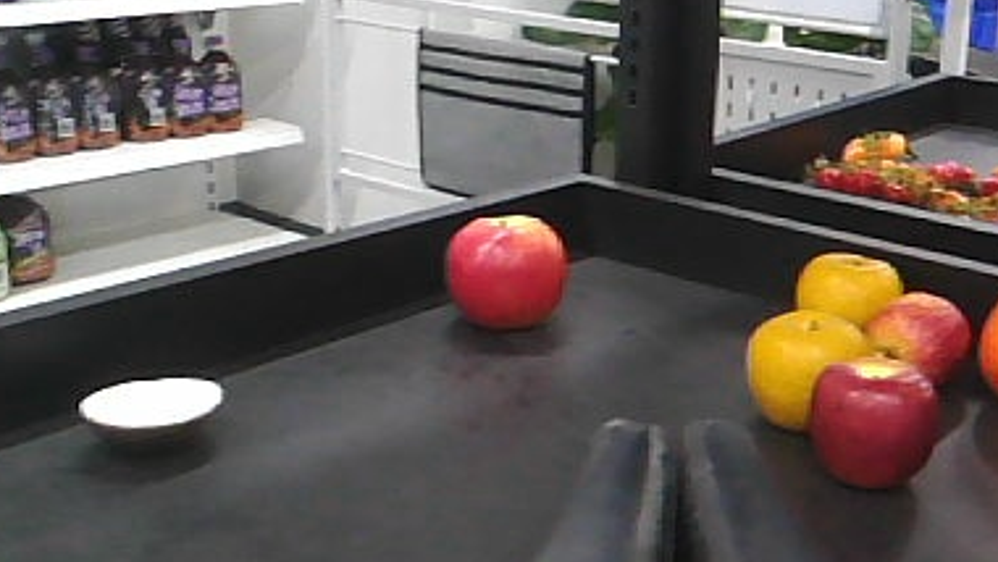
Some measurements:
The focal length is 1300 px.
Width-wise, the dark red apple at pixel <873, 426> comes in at 3 in.
